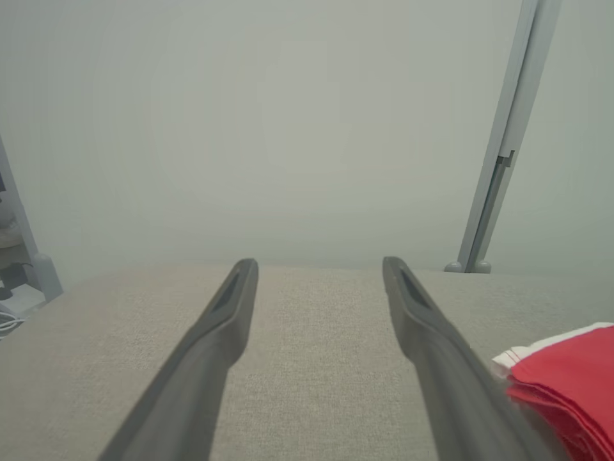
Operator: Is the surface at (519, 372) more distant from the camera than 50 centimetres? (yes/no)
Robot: no
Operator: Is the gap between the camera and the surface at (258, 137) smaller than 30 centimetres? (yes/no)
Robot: no
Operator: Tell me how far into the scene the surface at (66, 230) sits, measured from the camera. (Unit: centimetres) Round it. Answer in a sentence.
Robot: Along the camera's viewing axis, the surface at (66, 230) is 71 centimetres out.
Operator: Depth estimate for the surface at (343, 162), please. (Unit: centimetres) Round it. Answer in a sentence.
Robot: Seen from the camera, the surface at (343, 162) lies at a depth of 64 centimetres.
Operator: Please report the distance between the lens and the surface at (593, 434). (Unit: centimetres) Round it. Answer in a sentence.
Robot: The estimated depth of the surface at (593, 434) from the camera is 16 centimetres.
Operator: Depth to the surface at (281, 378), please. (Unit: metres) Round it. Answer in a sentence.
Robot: The distance between the lens and the surface at (281, 378) is 0.25 metres.
